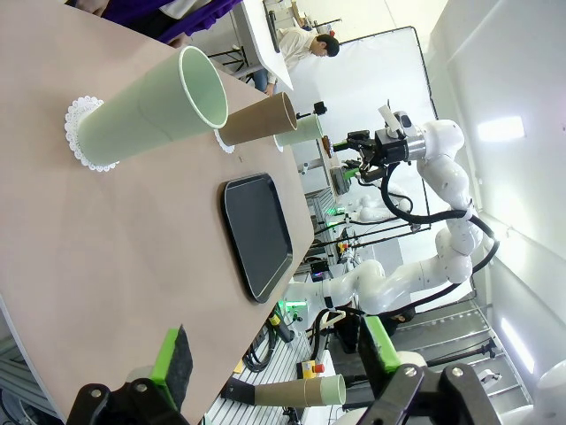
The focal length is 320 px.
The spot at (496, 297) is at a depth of 358.2 cm.
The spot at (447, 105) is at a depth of 362.6 cm.
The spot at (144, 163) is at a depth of 42.5 cm.
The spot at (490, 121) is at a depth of 299.1 cm.
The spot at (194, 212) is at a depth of 52.9 cm.
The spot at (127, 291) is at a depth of 33.5 cm.
